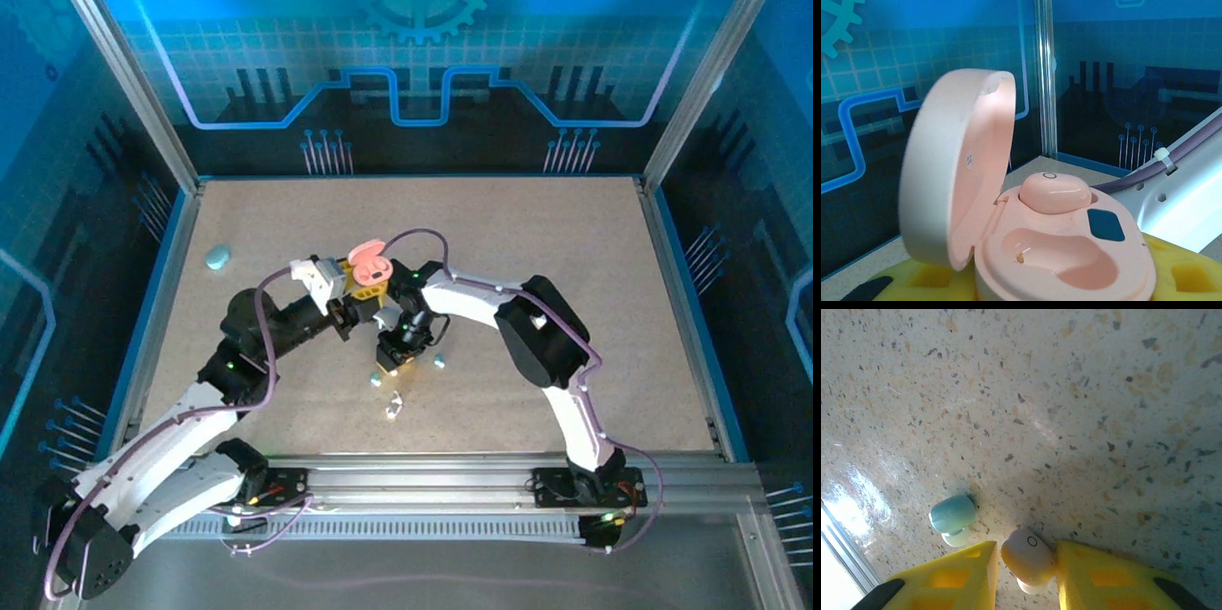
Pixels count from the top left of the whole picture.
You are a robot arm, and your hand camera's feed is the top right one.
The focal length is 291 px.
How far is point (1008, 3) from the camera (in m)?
0.753
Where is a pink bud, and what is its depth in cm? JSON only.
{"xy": [1054, 191], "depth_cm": 7.8}
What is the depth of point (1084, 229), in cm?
6.8
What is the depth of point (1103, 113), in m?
0.849
